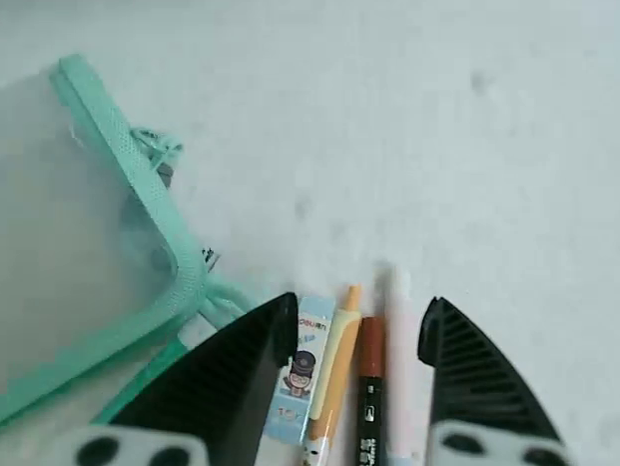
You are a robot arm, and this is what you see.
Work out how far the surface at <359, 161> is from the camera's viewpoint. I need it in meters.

0.237

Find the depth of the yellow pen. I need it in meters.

0.197

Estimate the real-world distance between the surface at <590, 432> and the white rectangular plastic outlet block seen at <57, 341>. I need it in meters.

Not visible.

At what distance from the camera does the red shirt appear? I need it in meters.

Not found.

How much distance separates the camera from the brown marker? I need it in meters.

0.198

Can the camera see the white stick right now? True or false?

True.

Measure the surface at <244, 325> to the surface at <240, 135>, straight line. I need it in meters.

0.141

